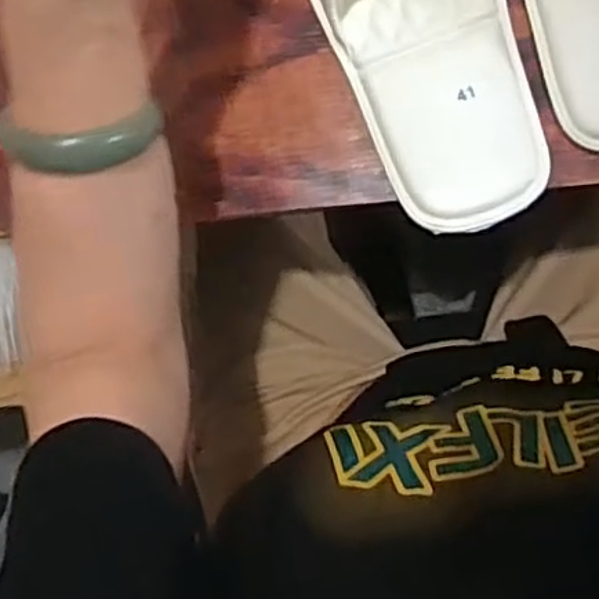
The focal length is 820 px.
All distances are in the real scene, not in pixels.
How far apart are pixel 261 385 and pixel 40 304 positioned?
0.263 meters

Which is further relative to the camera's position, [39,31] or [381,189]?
[381,189]

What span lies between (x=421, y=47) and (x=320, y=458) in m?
0.224

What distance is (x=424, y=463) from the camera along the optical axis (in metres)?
0.340

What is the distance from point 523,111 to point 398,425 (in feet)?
0.586

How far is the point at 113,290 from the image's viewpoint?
0.378 m

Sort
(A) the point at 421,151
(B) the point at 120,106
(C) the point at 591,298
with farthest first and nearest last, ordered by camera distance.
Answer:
1. (C) the point at 591,298
2. (A) the point at 421,151
3. (B) the point at 120,106

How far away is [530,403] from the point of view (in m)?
0.368

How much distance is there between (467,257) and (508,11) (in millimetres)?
683

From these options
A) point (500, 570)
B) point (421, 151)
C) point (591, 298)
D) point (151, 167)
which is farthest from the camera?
point (591, 298)

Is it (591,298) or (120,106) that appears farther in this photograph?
(591,298)

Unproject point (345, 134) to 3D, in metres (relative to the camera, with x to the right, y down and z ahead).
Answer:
(0.025, -0.090, 0.441)

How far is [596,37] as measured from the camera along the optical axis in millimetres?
408

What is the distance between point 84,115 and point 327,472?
0.570 feet

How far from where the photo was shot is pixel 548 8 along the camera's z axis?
0.415m

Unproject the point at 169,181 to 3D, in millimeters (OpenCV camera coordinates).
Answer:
(-61, -55, 384)

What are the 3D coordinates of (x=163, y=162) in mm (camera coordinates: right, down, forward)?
(-62, -63, 375)

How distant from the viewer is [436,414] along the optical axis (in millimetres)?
370

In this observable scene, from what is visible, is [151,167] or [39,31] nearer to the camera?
[39,31]

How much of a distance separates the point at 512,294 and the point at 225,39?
1.043ft

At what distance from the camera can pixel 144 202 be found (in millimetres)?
372

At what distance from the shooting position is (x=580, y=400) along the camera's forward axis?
361 mm

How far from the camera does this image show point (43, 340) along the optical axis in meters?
0.376
